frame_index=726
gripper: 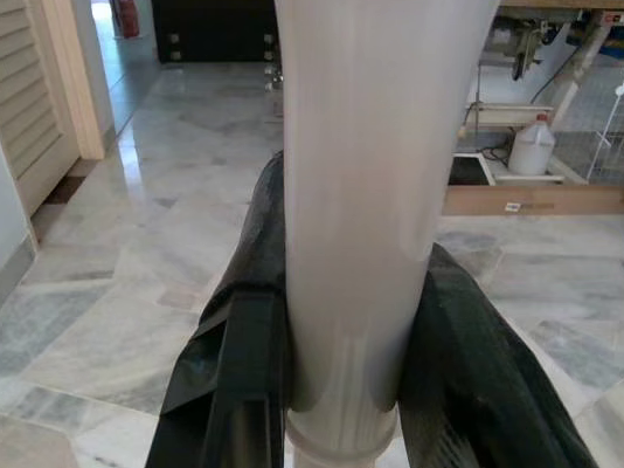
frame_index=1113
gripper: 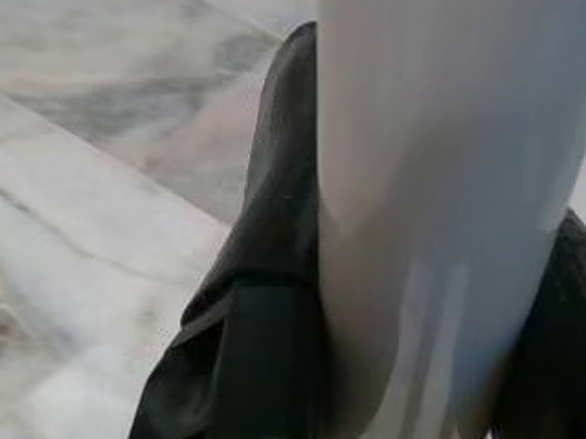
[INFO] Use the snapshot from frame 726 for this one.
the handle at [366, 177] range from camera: 5.8 cm
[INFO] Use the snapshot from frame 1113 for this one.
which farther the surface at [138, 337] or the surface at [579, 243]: The surface at [138, 337]
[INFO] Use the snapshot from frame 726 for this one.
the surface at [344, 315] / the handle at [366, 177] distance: 2.1 cm
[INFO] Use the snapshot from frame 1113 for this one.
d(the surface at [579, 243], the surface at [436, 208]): 1.9 cm
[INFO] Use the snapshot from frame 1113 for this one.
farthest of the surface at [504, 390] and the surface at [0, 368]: The surface at [0, 368]
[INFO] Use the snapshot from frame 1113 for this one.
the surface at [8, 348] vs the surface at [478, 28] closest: The surface at [478, 28]
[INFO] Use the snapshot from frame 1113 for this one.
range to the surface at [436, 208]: 5.9 cm
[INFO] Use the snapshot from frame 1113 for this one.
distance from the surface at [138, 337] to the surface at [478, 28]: 82.9 cm
